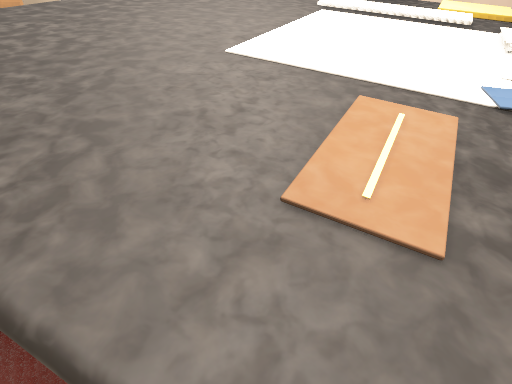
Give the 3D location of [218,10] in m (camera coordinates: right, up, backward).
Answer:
(-0.150, 0.725, -1.289)

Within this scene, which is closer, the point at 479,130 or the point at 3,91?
the point at 479,130

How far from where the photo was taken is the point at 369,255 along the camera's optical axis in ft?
1.066

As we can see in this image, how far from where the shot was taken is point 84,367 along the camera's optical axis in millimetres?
234

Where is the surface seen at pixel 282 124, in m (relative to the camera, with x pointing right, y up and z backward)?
(0.044, 0.113, -0.540)

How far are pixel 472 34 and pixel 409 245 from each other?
1.145 meters

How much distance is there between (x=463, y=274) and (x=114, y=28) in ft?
3.610

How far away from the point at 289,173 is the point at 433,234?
0.182 meters

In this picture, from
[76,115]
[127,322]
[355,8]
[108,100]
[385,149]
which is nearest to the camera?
[127,322]

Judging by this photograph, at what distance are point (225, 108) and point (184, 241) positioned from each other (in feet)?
1.055

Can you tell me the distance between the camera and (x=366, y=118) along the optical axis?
1.816 feet

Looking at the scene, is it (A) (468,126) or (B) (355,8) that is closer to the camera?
(A) (468,126)

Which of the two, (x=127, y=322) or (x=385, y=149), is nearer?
(x=127, y=322)

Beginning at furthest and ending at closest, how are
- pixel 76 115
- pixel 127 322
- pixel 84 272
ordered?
pixel 76 115
pixel 84 272
pixel 127 322

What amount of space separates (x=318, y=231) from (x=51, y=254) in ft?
0.874

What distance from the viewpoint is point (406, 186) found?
0.405m

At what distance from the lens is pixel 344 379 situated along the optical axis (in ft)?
0.763

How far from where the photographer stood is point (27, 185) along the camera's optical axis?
388 millimetres

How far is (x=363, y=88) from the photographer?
0.686 metres

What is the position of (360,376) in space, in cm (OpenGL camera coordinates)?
(7.6, -13.4, -23.5)

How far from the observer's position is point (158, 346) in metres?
0.245

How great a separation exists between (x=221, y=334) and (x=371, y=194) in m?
0.237

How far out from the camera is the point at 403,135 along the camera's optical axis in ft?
1.677
